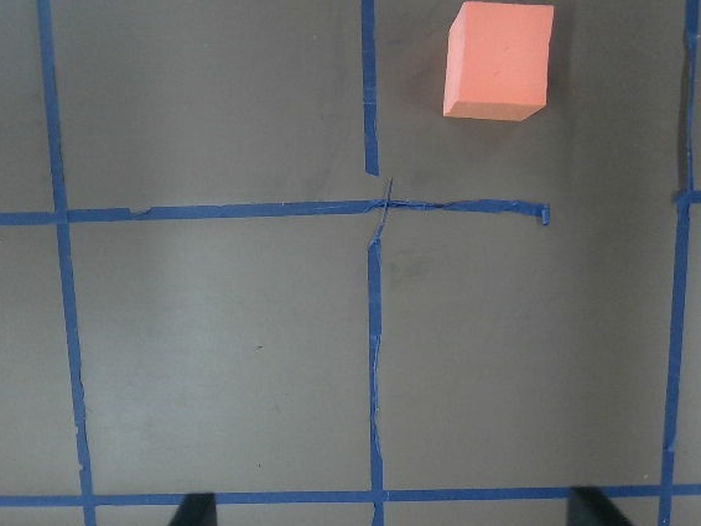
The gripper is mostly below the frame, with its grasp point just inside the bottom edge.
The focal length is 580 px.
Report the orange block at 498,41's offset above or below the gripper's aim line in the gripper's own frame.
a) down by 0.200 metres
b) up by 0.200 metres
b)
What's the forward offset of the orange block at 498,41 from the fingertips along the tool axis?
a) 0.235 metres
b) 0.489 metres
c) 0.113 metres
a)
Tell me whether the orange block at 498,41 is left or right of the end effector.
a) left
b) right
b)
